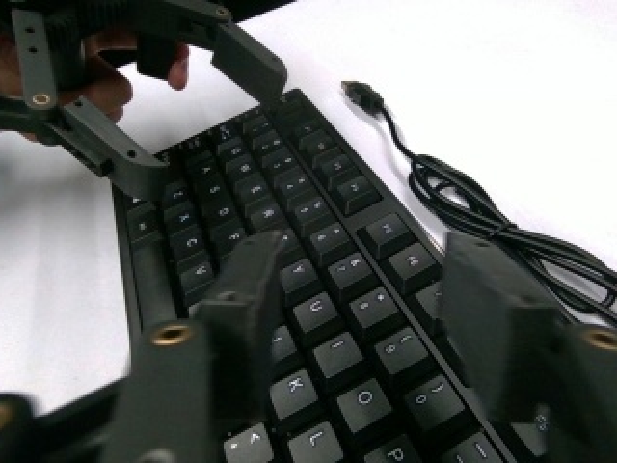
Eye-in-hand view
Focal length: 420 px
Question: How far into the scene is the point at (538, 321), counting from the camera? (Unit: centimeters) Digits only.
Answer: 6.9

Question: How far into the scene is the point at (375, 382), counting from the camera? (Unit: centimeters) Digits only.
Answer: 13.3

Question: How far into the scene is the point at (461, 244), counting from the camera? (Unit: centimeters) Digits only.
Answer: 9.4

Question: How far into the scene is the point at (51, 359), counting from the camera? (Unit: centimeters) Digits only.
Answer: 19.3

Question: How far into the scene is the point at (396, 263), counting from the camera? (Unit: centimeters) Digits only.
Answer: 15.9

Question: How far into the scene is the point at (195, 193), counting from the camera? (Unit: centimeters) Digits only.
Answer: 22.3

